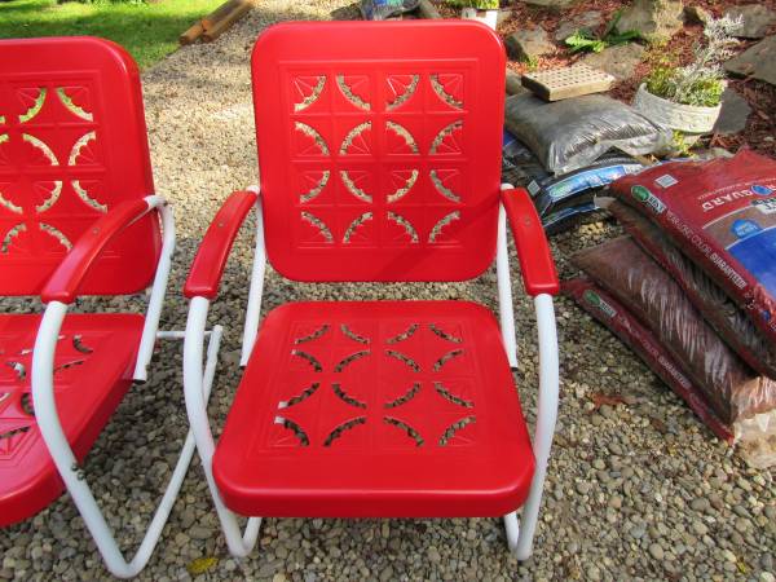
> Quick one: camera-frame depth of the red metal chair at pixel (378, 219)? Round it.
169 centimeters.
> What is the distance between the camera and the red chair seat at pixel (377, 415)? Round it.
That's 146 centimeters.
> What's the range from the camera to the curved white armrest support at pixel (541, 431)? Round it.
Maybe 137 centimeters.
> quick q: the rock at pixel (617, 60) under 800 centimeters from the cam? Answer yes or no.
Yes.
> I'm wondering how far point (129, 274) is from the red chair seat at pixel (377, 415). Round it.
approx 56 centimeters
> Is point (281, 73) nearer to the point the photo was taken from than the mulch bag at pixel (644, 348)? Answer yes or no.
Yes.
